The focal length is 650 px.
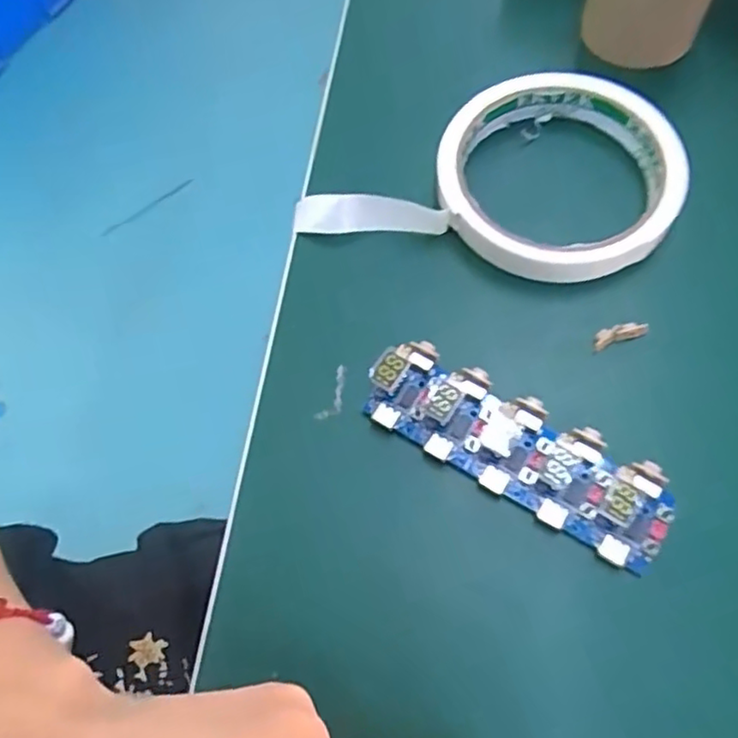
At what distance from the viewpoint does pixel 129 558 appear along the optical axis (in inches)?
16.54

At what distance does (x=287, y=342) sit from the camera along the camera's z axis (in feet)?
0.852

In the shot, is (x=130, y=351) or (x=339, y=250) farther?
(x=130, y=351)

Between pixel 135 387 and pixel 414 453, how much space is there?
1235 millimetres

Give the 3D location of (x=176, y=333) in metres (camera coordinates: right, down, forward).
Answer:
(-0.401, -0.073, 1.371)

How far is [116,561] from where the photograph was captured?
16.54 inches

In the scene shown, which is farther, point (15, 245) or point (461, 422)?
point (15, 245)

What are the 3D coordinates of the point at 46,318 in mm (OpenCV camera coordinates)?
(-656, -103, 1346)

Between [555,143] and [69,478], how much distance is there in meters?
1.313

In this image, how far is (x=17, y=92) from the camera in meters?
1.240

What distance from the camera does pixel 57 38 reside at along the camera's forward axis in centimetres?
126.2

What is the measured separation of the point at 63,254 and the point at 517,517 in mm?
1344

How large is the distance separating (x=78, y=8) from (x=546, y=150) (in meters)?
1.334

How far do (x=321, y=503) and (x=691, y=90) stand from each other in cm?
23.5

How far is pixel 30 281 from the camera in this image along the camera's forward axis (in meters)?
1.341

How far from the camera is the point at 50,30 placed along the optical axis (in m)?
1.237

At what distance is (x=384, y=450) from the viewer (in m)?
0.236

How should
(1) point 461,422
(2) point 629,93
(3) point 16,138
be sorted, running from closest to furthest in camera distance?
(1) point 461,422
(2) point 629,93
(3) point 16,138

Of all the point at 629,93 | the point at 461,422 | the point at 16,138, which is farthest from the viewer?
the point at 16,138

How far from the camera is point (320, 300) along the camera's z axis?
10.45 inches

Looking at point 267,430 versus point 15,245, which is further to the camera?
point 15,245

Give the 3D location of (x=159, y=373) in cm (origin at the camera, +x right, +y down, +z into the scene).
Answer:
(-43.6, 0.9, 137.4)

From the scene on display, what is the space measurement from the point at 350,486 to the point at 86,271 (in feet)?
4.149
